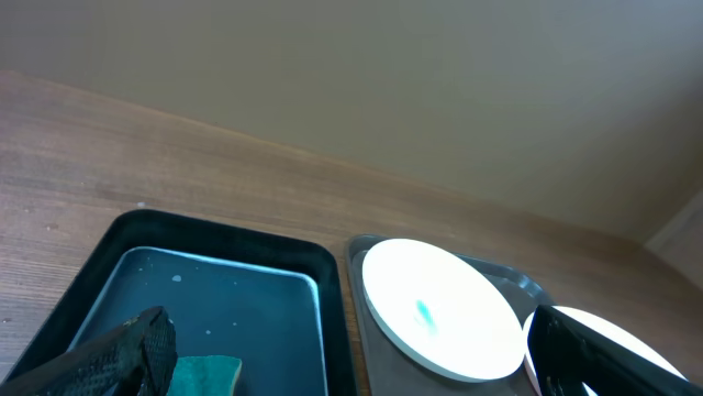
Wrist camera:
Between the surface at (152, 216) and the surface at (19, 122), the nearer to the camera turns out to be the surface at (152, 216).
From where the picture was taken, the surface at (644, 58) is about 63.4 centimeters away.
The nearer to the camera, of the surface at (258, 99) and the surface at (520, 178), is the surface at (258, 99).
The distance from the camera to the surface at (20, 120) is 40.1 centimeters.
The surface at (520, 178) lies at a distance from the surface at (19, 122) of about 79.9 centimeters.
